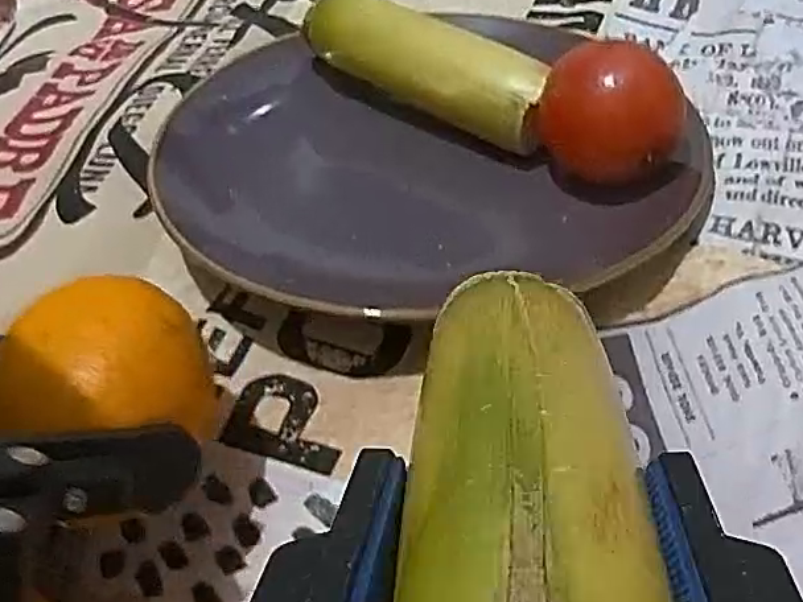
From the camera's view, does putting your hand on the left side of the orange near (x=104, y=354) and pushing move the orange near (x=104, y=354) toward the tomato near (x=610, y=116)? yes
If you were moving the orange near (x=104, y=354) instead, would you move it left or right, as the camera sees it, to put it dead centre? right
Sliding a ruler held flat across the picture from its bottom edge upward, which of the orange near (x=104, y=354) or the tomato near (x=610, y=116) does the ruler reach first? the orange
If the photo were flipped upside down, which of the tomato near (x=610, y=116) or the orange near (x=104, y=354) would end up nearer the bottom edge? the tomato
